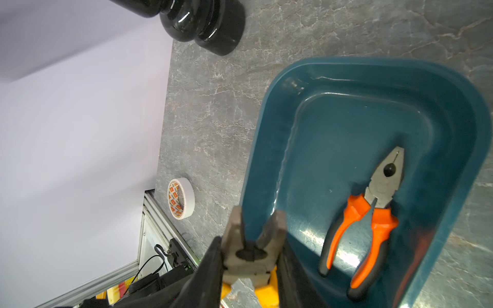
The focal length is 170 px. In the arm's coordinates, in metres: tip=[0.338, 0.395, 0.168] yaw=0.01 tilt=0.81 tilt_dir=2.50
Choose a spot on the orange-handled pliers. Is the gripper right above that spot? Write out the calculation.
Orange-handled pliers: at (386, 180)
Where the gripper would land: (248, 248)
Offset right in the image ~ 0.056 m
Offset up in the image ~ 0.022 m
Image right, in the arm's axes = (cos(yaw), sin(yaw)) = (cos(0.01), sin(0.01)) = (1.000, 0.010)
Image up, in the arm's axes = (-sin(yaw), cos(yaw)) = (-0.010, 1.000)
Move = offset right * image right + offset up * image up = 0.056 * (1.000, 0.010) + 0.022 * (-0.010, 1.000) = (0.056, 0.023) m
Target = tip + move = (0.338, 0.395) + (0.056, 0.023) = (0.394, 0.418) m
Distance to move = sqrt(0.056**2 + 0.023**2) = 0.061 m
Lined up (within 0.02 m)? 0.061 >= 0.02, so no
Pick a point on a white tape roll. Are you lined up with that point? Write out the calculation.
White tape roll: at (180, 194)
Where the gripper would land: (248, 248)
Offset right in the image ~ -0.329 m
Offset up in the image ~ -0.053 m, after correcting for the viewing angle (in raw pixels, the point is above the landing spot)
Image right, in the arm's axes = (cos(yaw), sin(yaw)) = (cos(0.01), sin(0.01)) = (1.000, 0.010)
Image up, in the arm's axes = (-sin(yaw), cos(yaw)) = (-0.010, 1.000)
Move = offset right * image right + offset up * image up = -0.329 * (1.000, 0.010) + (-0.053) * (-0.010, 1.000) = (-0.328, -0.056) m
Target = tip + move = (0.338, 0.395) + (-0.328, -0.056) = (0.010, 0.339) m
Distance to move = sqrt((-0.328)**2 + (-0.056)**2) = 0.333 m
Lined up (within 0.02 m)? 0.333 >= 0.02, so no
